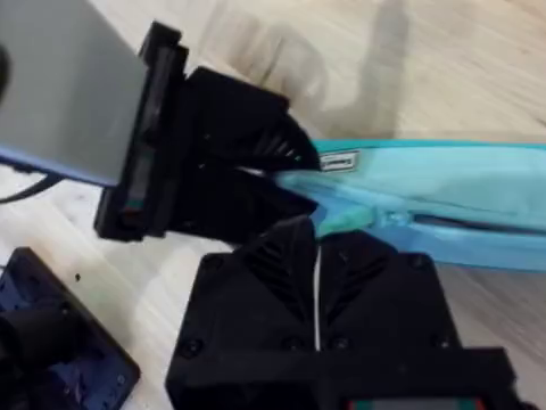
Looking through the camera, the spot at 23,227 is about 490 millimeters away.
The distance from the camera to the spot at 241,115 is 221 millimeters.
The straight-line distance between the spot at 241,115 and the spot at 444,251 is 137 millimeters.
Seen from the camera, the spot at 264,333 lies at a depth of 116 millimeters.
